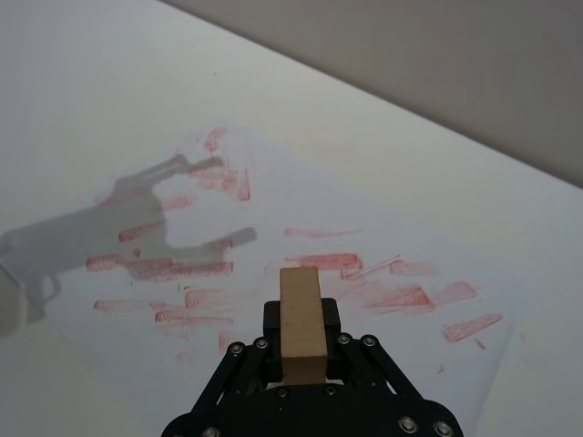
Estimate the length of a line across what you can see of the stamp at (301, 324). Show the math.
Physical size ≈ 1.8 cm
Edges: (279, 326), (323, 324)
Size in pixels = √((323 - 279)² + (326 - 324)²) = 44 px
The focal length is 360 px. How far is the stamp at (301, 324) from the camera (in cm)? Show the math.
Distance = focal length · physical size / size in pixels = 360 · 1.8 / 44 = 14.7 cm
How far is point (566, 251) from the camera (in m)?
0.25
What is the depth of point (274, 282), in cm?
23.0
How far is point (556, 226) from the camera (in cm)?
26.6
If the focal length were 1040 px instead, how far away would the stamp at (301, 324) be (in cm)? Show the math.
Distance = focal length · physical size / size in pixels = 1040 · 1.8 / 44 = 42.5 cm
